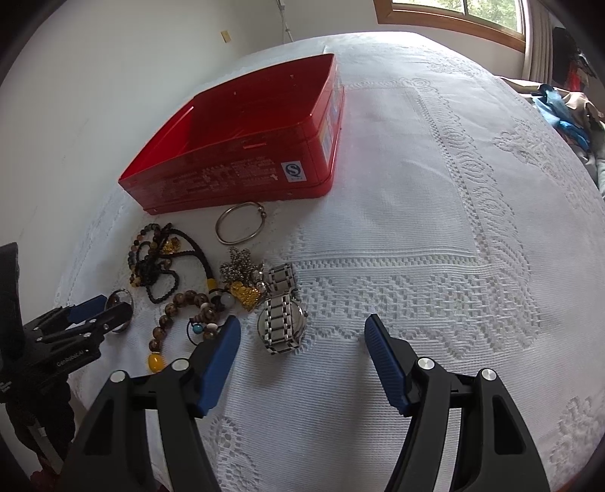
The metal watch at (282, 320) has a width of 26 mm.
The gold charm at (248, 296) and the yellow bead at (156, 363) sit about 96 mm from each other.
